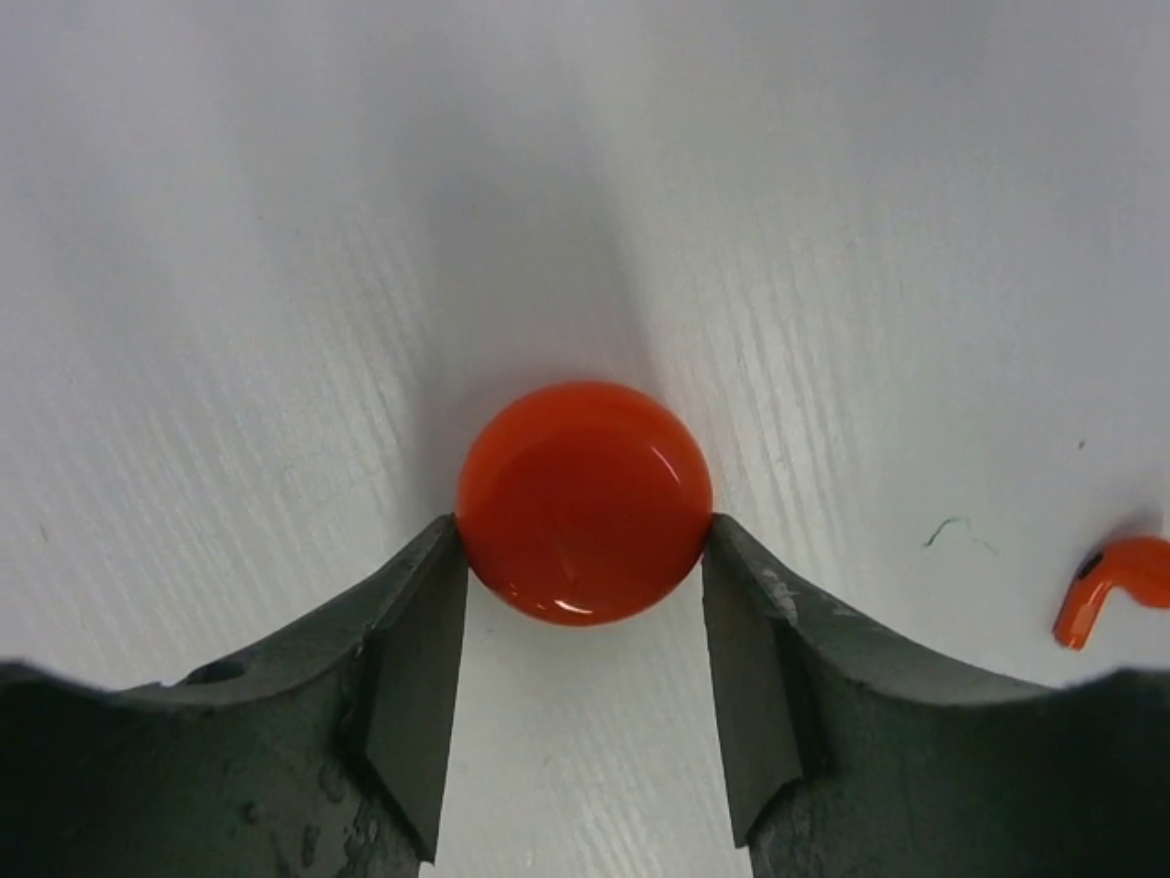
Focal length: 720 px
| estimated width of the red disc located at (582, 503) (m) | 0.045 |
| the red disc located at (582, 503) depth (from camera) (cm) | 12.7 |
